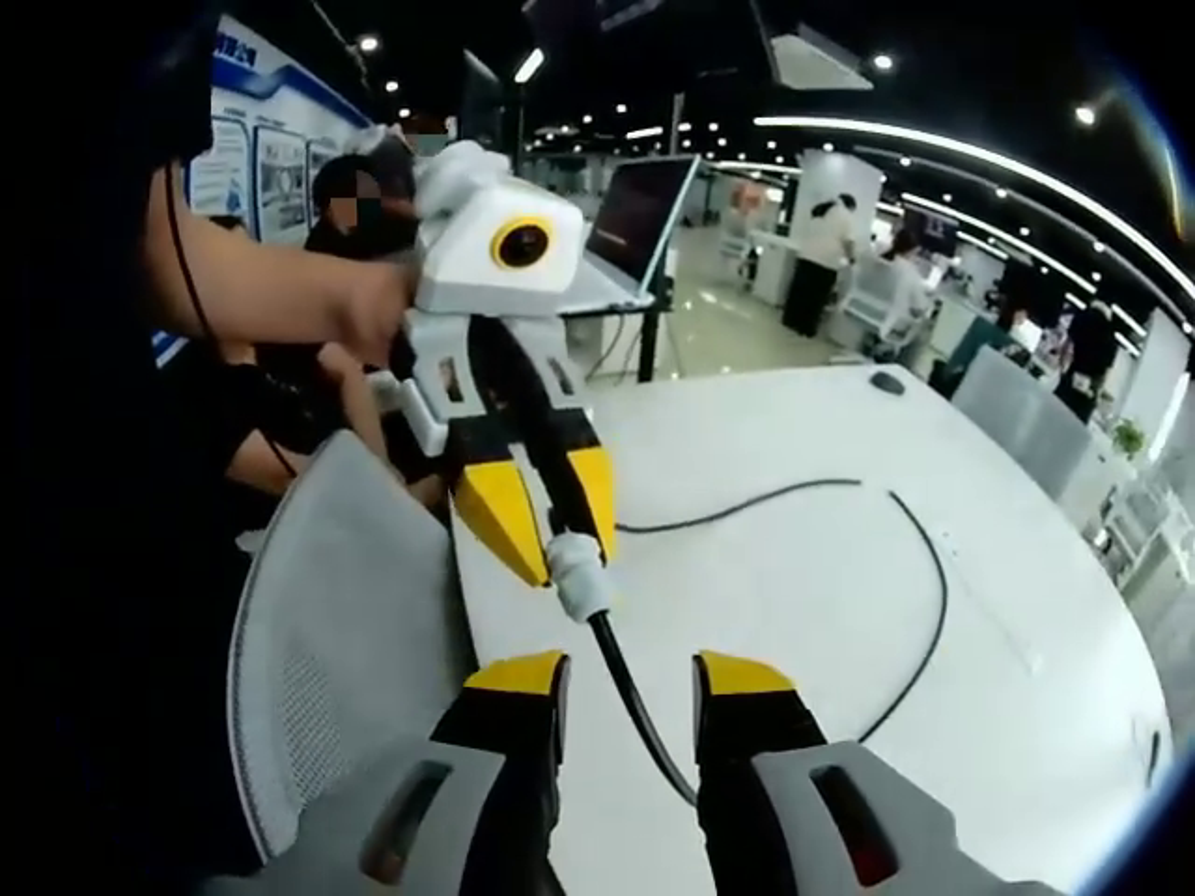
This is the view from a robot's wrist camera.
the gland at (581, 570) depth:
134 millimeters
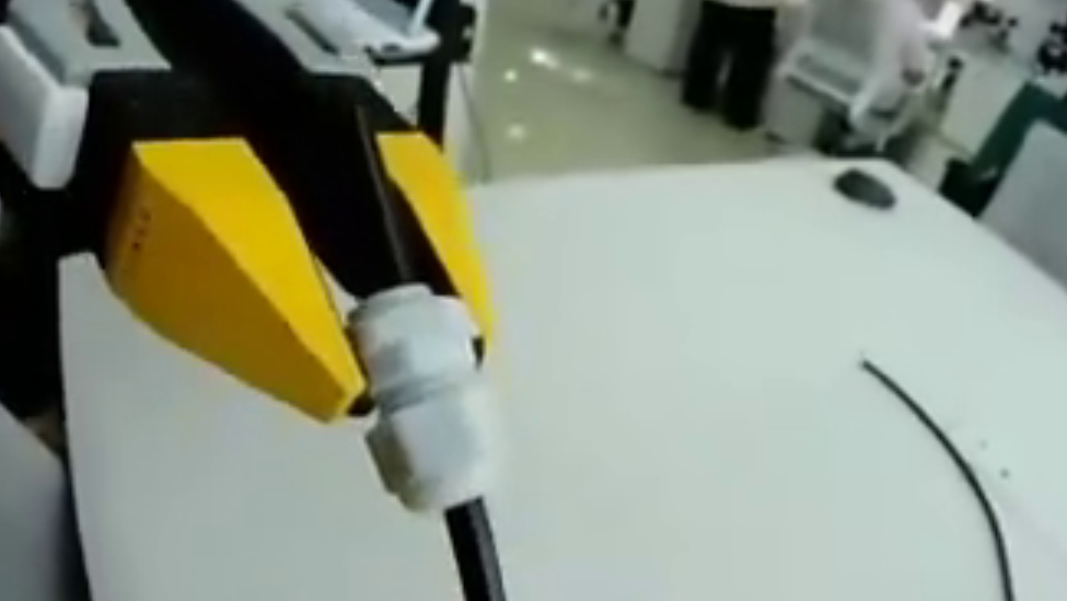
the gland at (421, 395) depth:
97 millimeters
